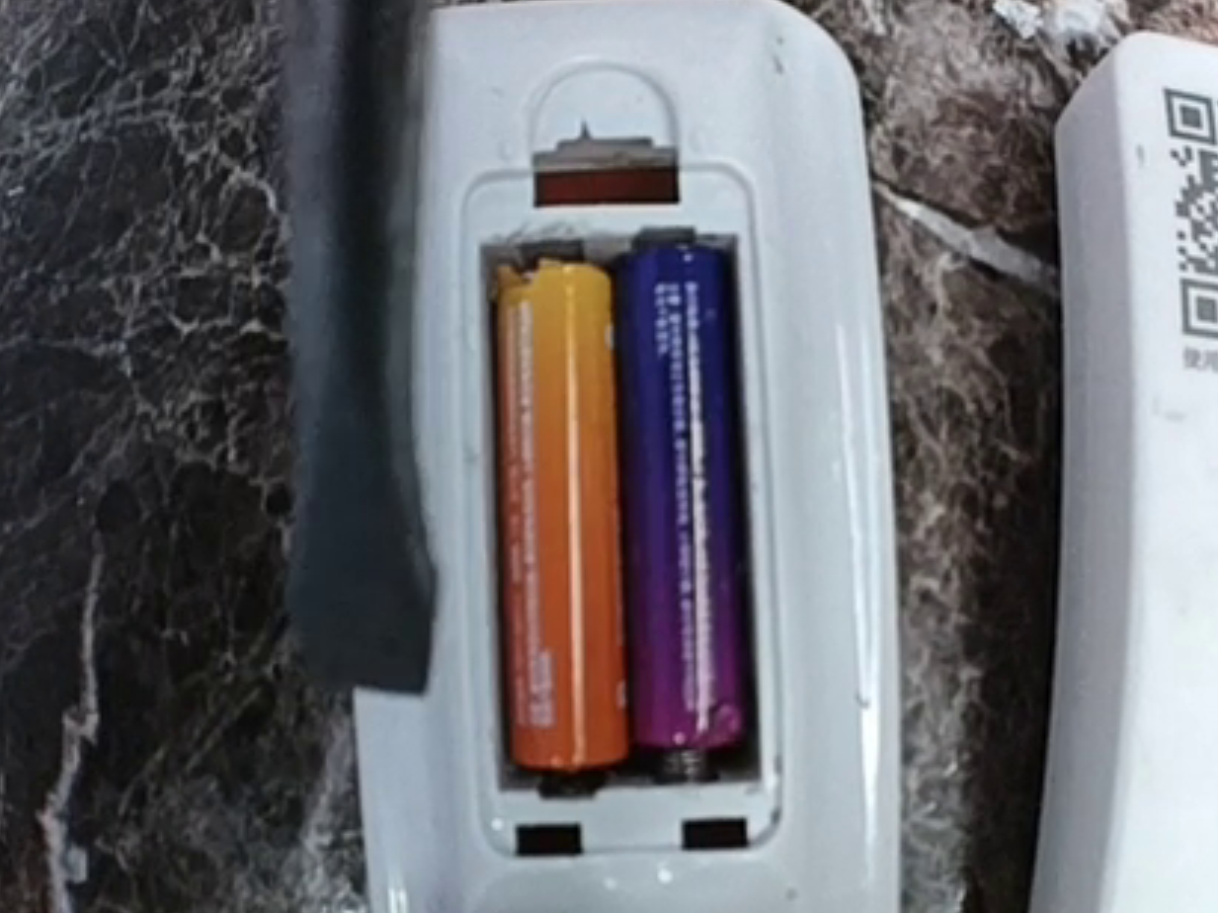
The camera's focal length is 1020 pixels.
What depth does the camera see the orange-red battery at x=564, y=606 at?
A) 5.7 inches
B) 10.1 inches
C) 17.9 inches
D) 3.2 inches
D
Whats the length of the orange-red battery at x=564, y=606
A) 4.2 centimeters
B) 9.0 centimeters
A
